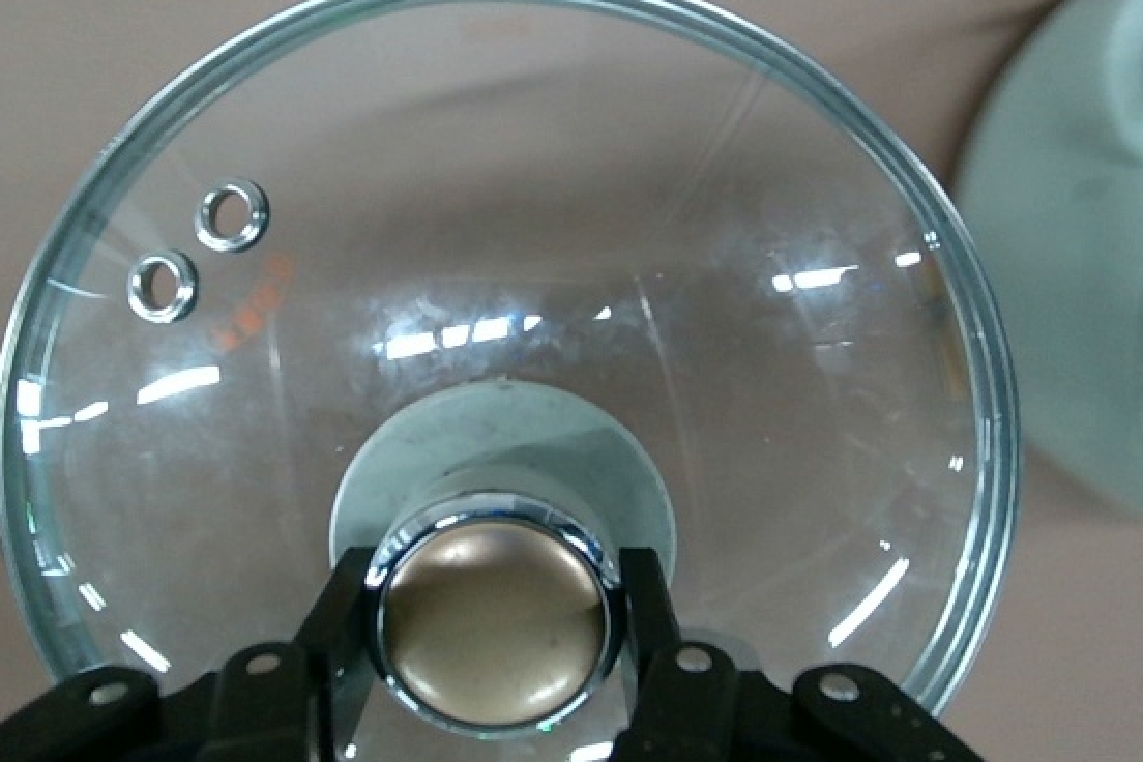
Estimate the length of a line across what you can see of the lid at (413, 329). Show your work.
Actual size ~ 22.5 cm
Endpoints: (13, 319), (1003, 344)
Size in pixels = sqrt((1003 - 13)**2 + (344 - 319)**2) = 990 px
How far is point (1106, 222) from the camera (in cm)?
24.3
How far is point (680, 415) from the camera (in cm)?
28.0
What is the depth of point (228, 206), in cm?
23.0
